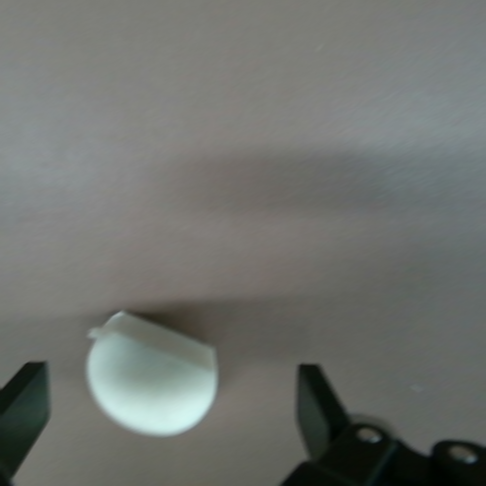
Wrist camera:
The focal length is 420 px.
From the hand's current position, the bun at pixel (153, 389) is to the left.
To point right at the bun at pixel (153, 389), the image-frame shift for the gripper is down.
